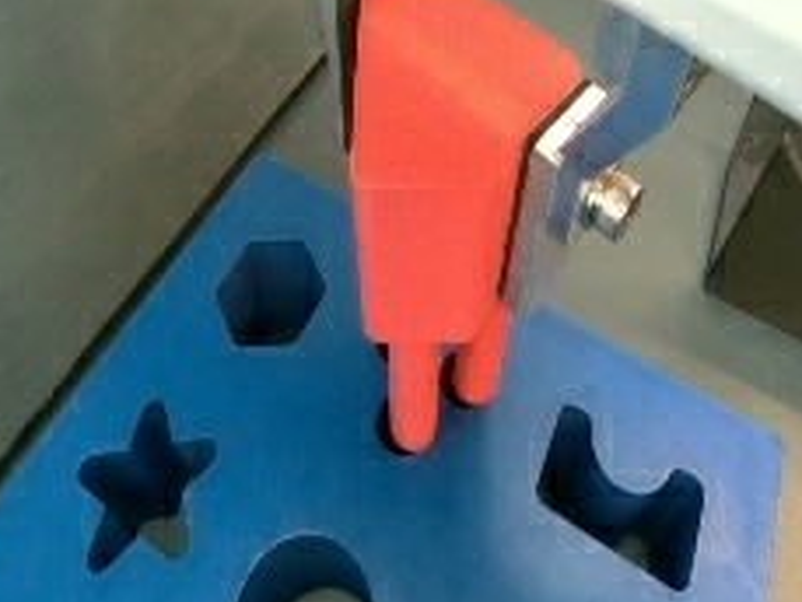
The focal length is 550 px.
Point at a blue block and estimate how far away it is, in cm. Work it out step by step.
Pixel: (243, 397)
Edges: (33, 453), (779, 453)
Size in pixels = 779 − 33 = 746 px
Actual size ≈ 26.1 cm
Depth = focal length × actual size / size in pixels = 550 × 26.1 / 746 = 19.2 cm
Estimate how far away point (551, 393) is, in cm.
20.0
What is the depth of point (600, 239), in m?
0.30
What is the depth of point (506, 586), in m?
0.17
